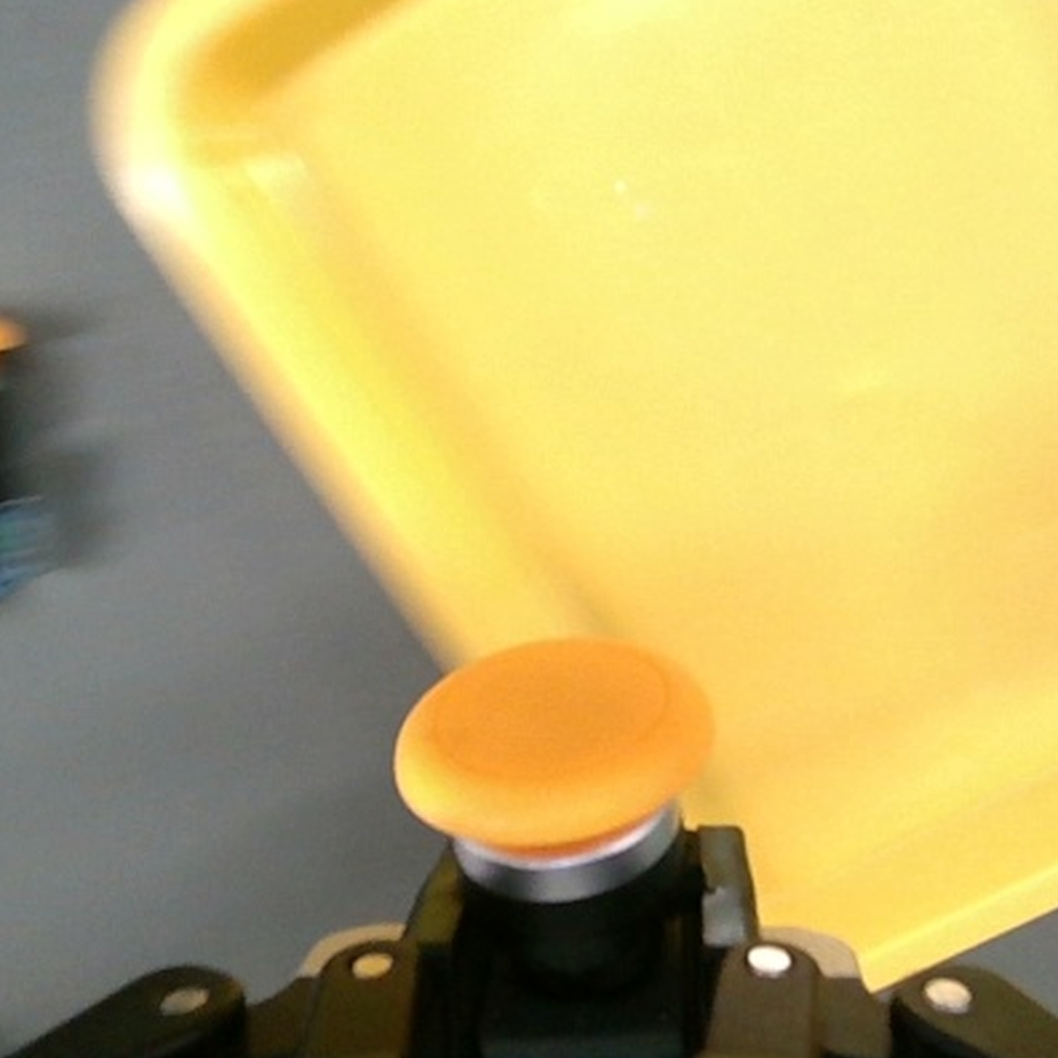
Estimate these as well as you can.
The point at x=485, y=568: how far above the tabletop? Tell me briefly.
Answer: Its height is 22 millimetres.
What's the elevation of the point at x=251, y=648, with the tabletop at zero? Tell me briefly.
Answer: Its height is 0 millimetres.
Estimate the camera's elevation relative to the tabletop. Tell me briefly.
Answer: The camera is at 293 millimetres.
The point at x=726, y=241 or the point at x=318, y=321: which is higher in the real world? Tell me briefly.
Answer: The point at x=318, y=321 is higher.
